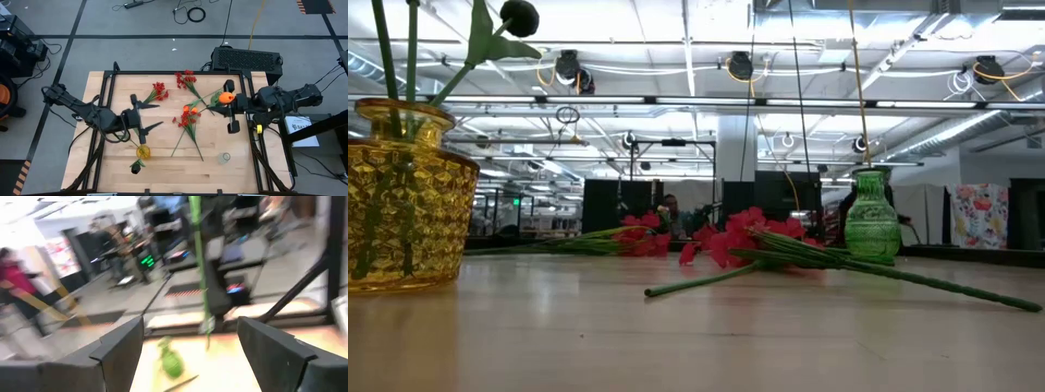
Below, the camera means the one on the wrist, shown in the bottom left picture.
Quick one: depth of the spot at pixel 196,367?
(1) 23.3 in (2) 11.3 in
1

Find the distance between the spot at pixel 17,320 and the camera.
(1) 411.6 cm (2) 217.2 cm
1

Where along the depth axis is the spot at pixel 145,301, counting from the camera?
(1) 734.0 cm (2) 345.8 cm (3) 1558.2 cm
2

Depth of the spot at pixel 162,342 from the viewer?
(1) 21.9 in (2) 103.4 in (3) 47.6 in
1

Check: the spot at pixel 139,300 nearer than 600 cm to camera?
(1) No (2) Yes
2

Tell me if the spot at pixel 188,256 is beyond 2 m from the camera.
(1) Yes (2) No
2

